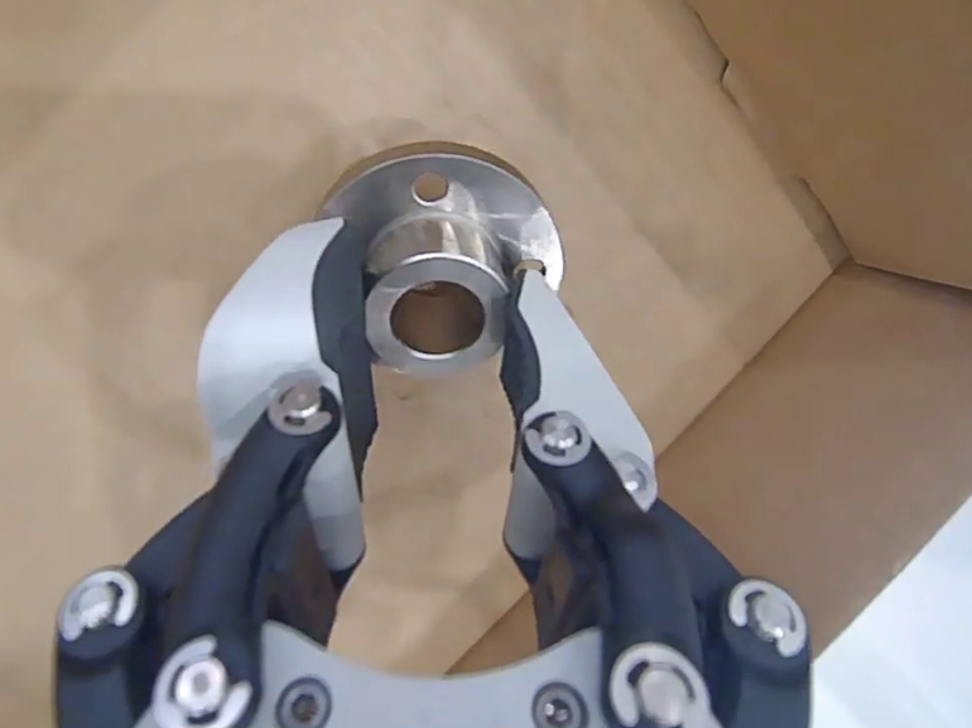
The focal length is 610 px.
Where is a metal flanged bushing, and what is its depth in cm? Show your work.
Pixel: (453, 222)
Endpoints: (412, 146), (489, 355)
Size in the image = sqrt((489 - 412)^2 + (355 - 146)^2) = 223 px
Physical size: about 4.6 cm
Depth = focal length * physical size / size in the image = 610 * 4.6 / 223 = 12.6 cm
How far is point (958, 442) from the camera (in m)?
0.129
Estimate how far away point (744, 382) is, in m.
0.175
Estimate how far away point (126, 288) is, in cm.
13.5
